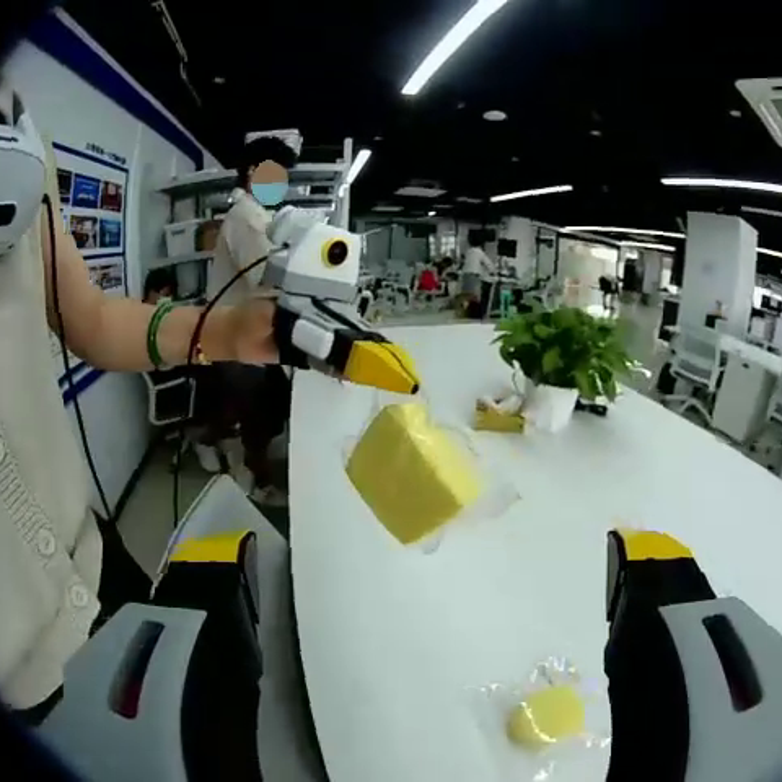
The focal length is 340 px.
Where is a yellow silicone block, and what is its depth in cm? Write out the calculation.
Position in the image: (416, 476)
Endpoints: (371, 422), (449, 518)
Size in pixels = sqrt((449 - 371)^2 + (518 - 422)^2) = 124 px
Physical size: about 8.4 cm
Depth = focal length * physical size / size in pixels = 340 * 8.4 / 124 = 23.0 cm
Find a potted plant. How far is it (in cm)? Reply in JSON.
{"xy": [571, 354], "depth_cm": 78.4}
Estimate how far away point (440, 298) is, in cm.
651.9
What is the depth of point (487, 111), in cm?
262.3
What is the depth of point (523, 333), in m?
0.843
